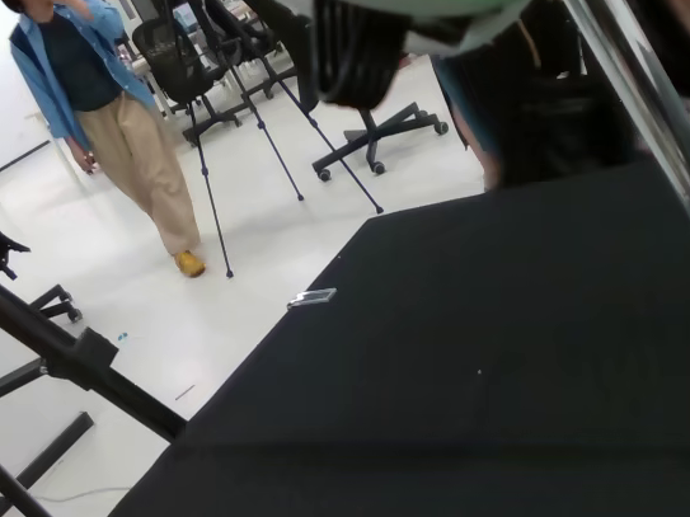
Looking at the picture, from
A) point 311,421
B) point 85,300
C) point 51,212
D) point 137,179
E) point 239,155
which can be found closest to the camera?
point 311,421

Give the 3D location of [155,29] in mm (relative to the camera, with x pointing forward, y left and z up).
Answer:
(6148, 1500, 1818)

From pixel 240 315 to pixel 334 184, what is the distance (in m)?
1.04

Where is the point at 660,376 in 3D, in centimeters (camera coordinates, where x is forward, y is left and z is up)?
(40.6, -16.3, -6.1)

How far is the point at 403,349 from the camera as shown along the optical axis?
53.7 cm

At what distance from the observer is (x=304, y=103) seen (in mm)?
3422

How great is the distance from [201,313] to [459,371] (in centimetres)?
247.3

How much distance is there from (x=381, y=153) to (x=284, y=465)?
3.27m

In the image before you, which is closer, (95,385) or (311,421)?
(311,421)

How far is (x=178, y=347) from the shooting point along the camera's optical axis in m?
2.69

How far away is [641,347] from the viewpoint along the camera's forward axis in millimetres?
433

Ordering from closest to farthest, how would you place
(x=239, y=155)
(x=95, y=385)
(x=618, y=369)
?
(x=618, y=369) → (x=95, y=385) → (x=239, y=155)

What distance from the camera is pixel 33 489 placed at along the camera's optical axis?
2.20 meters

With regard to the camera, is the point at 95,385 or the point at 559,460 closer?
the point at 559,460

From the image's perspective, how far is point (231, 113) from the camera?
598.9 centimetres

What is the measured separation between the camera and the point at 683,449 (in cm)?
35.7

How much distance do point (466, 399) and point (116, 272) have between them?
11.722 ft

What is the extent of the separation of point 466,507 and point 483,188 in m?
2.44

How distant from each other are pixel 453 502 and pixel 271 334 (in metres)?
0.29

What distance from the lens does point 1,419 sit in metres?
2.23

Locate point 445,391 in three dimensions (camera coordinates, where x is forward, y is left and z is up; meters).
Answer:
(0.473, -0.061, -0.081)

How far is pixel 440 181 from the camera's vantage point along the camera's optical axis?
299.0cm

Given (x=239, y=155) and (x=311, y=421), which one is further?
(x=239, y=155)
